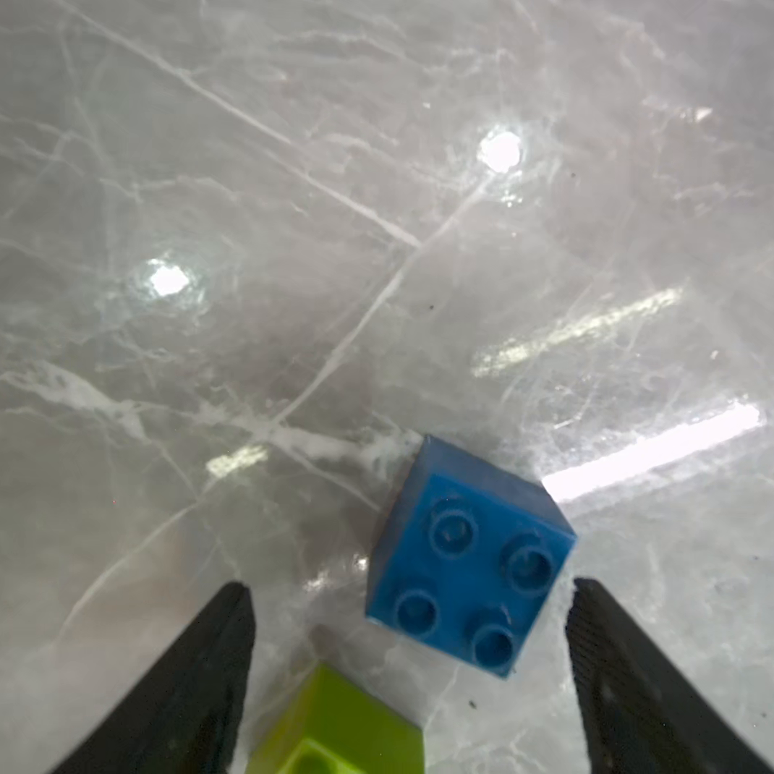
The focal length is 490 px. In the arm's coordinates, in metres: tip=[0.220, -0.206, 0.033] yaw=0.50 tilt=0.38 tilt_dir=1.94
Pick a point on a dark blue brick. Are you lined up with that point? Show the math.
Dark blue brick: pixel (468, 576)
Spot straight below the gripper: (415, 607)
Offset right in the image ~ 0.010 m
Offset up in the image ~ 0.006 m
Image right, in the arm's axes = (cos(yaw), sin(yaw)) = (cos(0.50), sin(0.50)) = (0.878, 0.479)
Image up, in the arm's axes = (-sin(yaw), cos(yaw)) = (-0.479, 0.878)
Move = offset right * image right + offset up * image up = 0.010 * (0.878, 0.479) + 0.006 * (-0.479, 0.878) = (0.006, 0.010) m
New position = tip + move = (0.220, -0.206) + (0.006, 0.010) = (0.226, -0.196) m
Distance to move = sqrt(0.006**2 + 0.010**2) = 0.012 m
Lined up (within 0.02 m)? 0.012 < 0.02, so yes
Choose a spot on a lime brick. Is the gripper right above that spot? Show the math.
Lime brick: pixel (336, 725)
Spot straight below the gripper: (415, 607)
Offset right in the image ~ -0.018 m
Offset up in the image ~ -0.030 m
Image right, in the arm's axes = (cos(yaw), sin(yaw)) = (cos(0.50), sin(0.50)) = (0.878, 0.479)
Image up, in the arm's axes = (-sin(yaw), cos(yaw)) = (-0.479, 0.878)
Move = offset right * image right + offset up * image up = -0.018 * (0.878, 0.479) + (-0.030) * (-0.479, 0.878) = (-0.001, -0.035) m
New position = tip + move = (0.220, -0.206) + (-0.001, -0.035) = (0.219, -0.241) m
Distance to move = sqrt((-0.001)**2 + (-0.035)**2) = 0.035 m
Lined up (within 0.02 m)? 0.035 >= 0.02, so no
